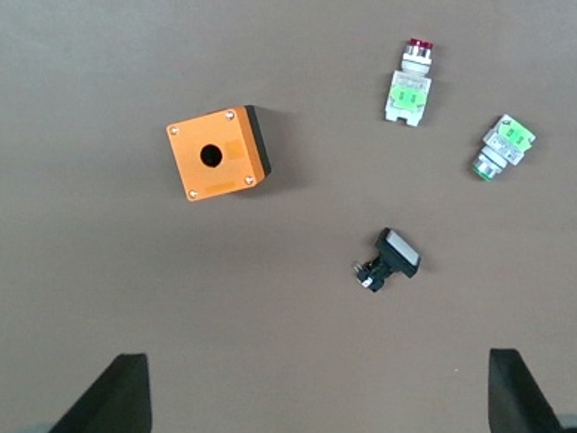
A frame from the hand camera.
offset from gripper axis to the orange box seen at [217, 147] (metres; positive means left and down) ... 0.128, -0.027
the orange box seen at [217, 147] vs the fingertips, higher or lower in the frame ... higher
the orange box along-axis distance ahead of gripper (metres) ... 0.397
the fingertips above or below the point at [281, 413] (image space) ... above
